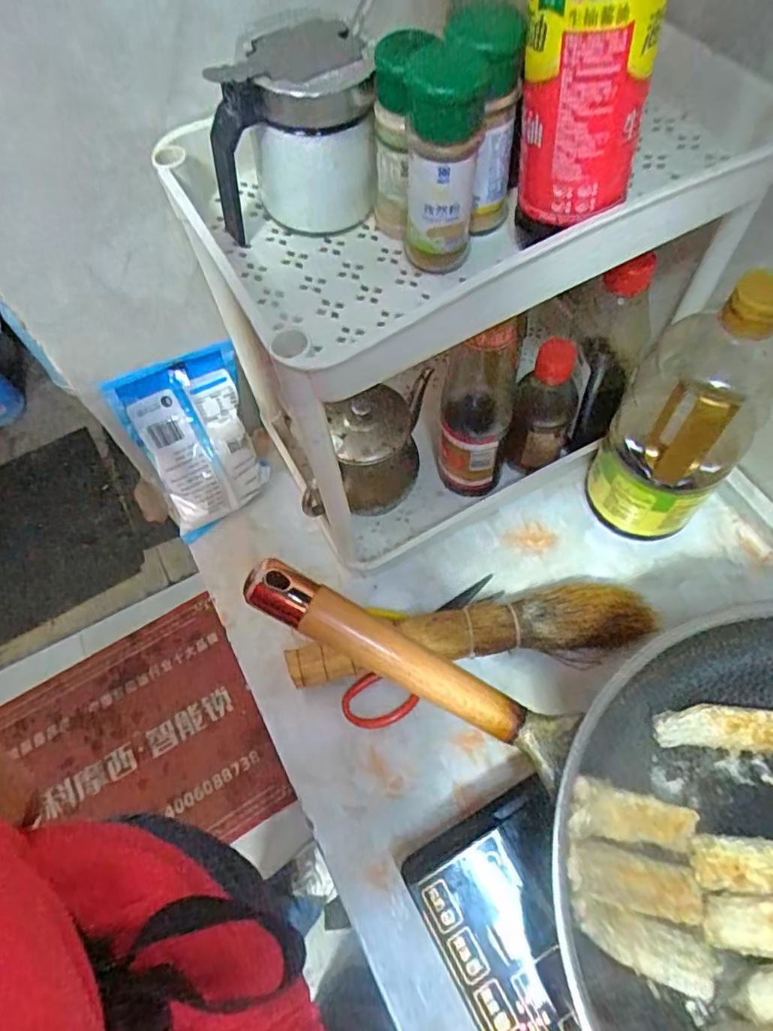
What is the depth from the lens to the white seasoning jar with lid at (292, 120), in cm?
35.7
